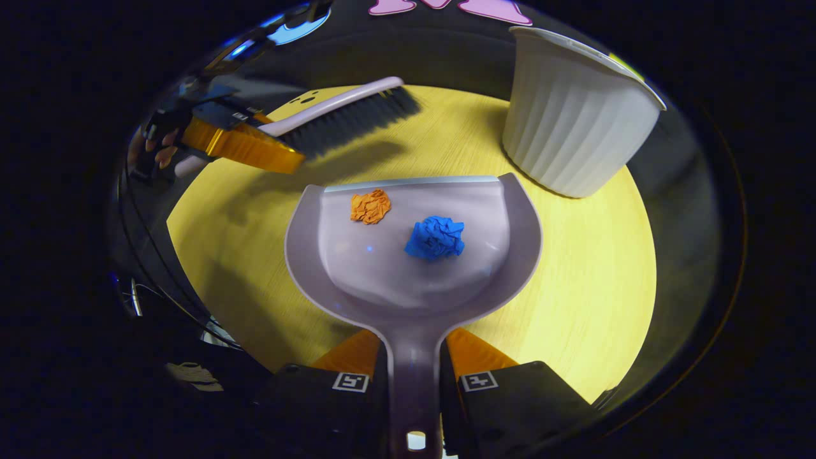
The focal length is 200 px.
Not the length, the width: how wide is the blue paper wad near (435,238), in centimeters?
I'd put it at 4.7 centimeters.
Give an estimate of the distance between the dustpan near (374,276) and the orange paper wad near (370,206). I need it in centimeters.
That's roughly 7.5 centimeters.
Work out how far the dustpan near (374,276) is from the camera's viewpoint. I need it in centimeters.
17.2 centimeters from the camera.
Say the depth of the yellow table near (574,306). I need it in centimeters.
I'd estimate 13.8 centimeters.
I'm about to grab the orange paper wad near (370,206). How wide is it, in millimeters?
My estimate is 40 millimeters.
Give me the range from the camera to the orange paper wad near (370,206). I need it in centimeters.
Maybe 19.1 centimeters.
